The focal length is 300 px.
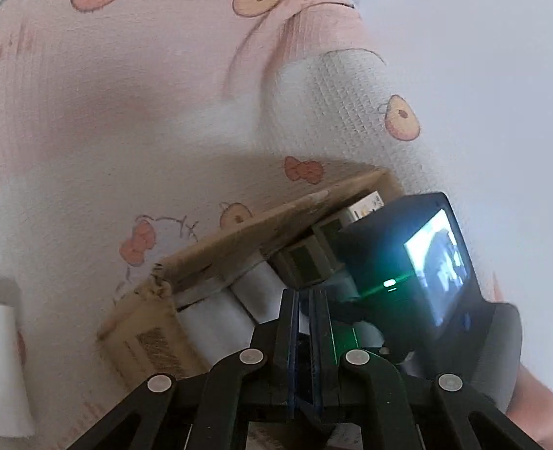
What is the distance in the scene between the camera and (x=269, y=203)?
0.385 m

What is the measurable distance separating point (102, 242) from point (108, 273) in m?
0.033

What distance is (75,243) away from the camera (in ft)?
0.834

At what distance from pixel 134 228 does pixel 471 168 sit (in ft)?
1.365

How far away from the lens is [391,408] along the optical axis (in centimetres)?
5.5

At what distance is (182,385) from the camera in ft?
0.244

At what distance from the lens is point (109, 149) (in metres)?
0.307

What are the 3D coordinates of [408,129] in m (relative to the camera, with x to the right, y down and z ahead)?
(0.152, -0.112, 0.315)

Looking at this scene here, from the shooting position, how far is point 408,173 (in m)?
0.316

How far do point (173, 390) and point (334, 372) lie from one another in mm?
45

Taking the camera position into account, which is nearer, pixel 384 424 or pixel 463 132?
pixel 384 424

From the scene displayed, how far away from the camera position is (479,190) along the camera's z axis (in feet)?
1.077

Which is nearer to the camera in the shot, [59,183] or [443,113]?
[59,183]

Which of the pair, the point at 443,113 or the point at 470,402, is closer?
the point at 470,402

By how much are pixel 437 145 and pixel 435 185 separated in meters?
0.061

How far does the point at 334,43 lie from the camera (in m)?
0.315

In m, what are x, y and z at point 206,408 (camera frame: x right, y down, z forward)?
(-0.018, 0.044, 0.062)
